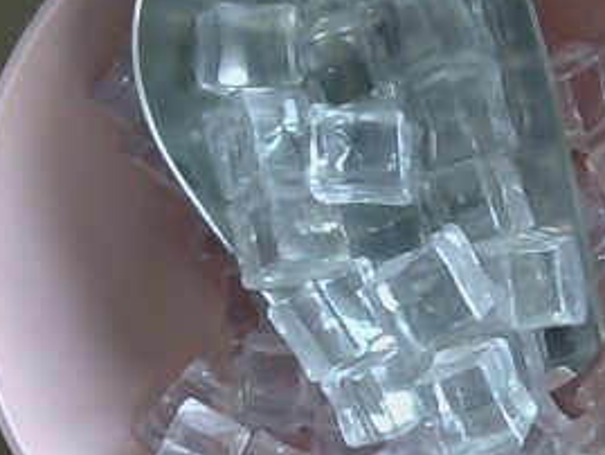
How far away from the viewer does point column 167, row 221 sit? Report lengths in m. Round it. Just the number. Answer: 0.33
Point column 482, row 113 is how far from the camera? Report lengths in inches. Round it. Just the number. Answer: 10
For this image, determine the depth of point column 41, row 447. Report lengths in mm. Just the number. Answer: 265
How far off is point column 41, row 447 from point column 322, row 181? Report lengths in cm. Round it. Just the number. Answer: 10
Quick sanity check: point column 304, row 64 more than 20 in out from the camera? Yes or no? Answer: No.
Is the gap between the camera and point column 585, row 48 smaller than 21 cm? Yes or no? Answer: No.
